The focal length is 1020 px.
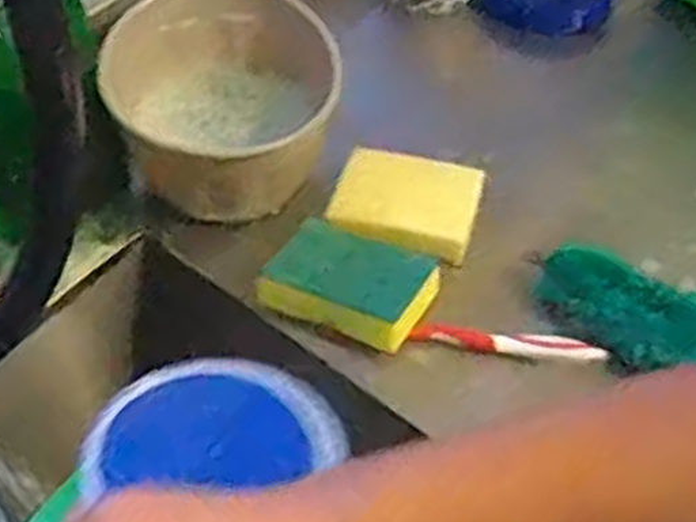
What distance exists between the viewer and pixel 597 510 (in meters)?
0.38

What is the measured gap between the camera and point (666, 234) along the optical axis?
761 millimetres

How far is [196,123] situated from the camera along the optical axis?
0.75m

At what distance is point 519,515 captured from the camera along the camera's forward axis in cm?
38.3

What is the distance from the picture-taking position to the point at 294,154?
707 mm

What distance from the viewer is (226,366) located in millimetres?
507

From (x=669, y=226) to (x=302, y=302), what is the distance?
284 mm

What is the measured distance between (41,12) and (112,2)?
46.9 centimetres

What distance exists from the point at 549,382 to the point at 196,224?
0.27m

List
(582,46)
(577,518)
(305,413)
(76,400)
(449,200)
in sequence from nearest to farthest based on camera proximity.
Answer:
(577,518)
(305,413)
(449,200)
(582,46)
(76,400)

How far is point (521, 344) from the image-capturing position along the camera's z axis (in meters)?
0.68

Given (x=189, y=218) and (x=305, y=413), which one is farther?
(x=189, y=218)

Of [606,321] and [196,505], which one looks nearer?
[196,505]

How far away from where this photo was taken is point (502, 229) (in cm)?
80.4

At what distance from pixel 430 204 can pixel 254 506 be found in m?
0.39

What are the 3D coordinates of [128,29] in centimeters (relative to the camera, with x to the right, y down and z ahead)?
(-16.8, -17.7, 76.6)

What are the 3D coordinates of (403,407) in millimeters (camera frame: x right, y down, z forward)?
(35, 94, 668)

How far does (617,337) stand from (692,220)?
14.7 centimetres

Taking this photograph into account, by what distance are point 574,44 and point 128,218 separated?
16.81 inches

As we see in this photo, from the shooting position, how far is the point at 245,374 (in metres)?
0.51

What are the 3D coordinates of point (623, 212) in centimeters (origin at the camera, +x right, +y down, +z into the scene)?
(20.3, -3.6, 77.2)

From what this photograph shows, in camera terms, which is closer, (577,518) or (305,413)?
(577,518)

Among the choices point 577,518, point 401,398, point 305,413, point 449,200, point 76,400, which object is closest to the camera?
point 577,518
